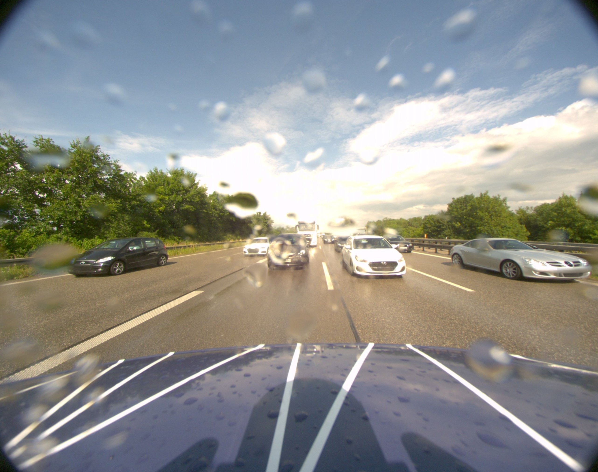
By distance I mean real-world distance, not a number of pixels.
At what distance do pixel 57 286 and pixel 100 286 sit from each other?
184 cm

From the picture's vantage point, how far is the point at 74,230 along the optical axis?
1607cm

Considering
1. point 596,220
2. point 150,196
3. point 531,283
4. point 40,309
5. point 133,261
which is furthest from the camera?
point 596,220

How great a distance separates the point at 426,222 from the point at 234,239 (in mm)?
57934

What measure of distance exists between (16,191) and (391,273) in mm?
28372

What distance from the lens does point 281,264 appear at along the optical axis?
9159 mm

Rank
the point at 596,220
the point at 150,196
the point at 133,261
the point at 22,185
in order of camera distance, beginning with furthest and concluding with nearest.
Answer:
the point at 596,220 → the point at 150,196 → the point at 22,185 → the point at 133,261

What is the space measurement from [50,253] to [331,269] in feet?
53.9

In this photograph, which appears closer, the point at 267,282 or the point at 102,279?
the point at 267,282

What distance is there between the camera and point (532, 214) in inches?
2723

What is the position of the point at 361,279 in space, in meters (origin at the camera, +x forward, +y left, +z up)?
(7.59, -2.20, -1.56)

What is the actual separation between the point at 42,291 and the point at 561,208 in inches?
1978

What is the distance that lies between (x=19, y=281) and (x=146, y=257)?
4.53 meters

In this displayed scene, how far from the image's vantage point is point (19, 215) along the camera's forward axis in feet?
52.1

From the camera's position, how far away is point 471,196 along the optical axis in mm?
52932

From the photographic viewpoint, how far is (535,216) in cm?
6823

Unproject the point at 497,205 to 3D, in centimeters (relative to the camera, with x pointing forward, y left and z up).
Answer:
(4432, -4131, 623)

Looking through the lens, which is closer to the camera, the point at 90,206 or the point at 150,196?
the point at 90,206

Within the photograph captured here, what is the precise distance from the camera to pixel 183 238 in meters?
26.8

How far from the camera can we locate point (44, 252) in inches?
487

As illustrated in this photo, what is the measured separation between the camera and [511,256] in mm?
6986

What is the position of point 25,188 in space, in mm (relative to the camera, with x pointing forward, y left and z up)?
(14073, 18013, 3134)

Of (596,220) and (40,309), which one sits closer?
(40,309)
